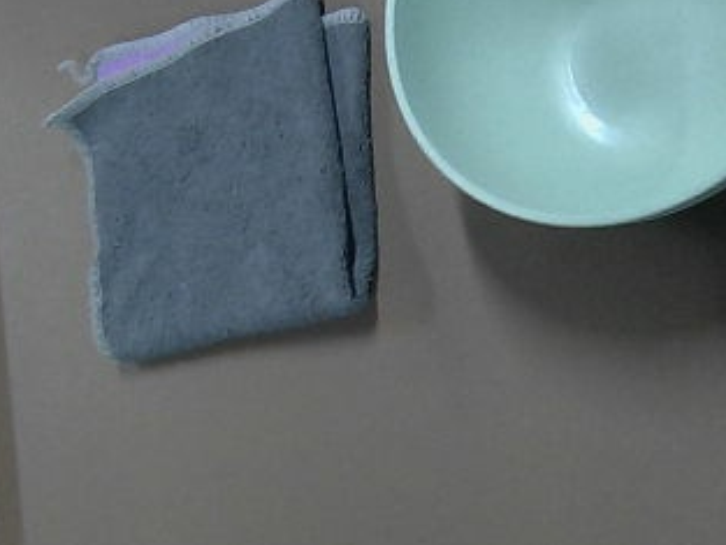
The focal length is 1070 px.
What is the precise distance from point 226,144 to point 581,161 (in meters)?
0.15

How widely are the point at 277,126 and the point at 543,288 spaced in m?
0.12

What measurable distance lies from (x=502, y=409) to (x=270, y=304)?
3.79 inches

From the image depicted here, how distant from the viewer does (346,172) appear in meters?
0.39

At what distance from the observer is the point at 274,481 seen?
1.303 feet

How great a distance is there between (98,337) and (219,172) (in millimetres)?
85

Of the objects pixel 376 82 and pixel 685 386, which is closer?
pixel 685 386

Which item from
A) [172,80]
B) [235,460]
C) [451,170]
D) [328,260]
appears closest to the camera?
[451,170]

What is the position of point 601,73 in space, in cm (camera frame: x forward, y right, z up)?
(34.7, 7.7, 6.4)

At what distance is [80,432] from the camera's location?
44.9 cm

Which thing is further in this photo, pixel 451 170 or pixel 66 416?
pixel 66 416

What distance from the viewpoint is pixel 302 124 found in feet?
1.31

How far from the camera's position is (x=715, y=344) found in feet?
1.06

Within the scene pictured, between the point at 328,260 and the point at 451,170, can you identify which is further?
the point at 328,260

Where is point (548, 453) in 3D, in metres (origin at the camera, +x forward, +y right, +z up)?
(0.345, 0.061, -0.059)

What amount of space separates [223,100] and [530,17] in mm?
129

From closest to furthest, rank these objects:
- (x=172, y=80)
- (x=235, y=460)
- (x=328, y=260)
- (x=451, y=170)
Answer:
(x=451, y=170), (x=328, y=260), (x=235, y=460), (x=172, y=80)

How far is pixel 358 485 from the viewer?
0.38 meters

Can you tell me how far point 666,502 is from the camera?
0.32 meters

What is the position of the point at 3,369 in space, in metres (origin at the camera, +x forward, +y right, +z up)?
(0.477, -0.156, -0.043)

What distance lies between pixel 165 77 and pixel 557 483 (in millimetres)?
224

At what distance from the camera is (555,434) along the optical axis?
13.55 inches

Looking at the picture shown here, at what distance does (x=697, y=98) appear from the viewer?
13.01 inches
